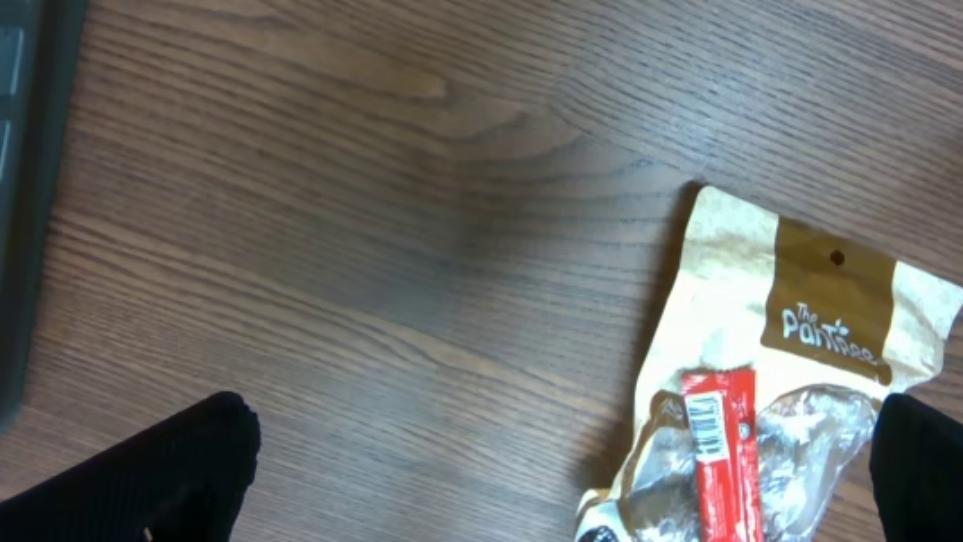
Q1. Align with the packet located at (798, 307): left or right?
A1. right

Q2. Find the distance between the packet located at (798, 307) and the camera.
A2. 26.4 centimeters

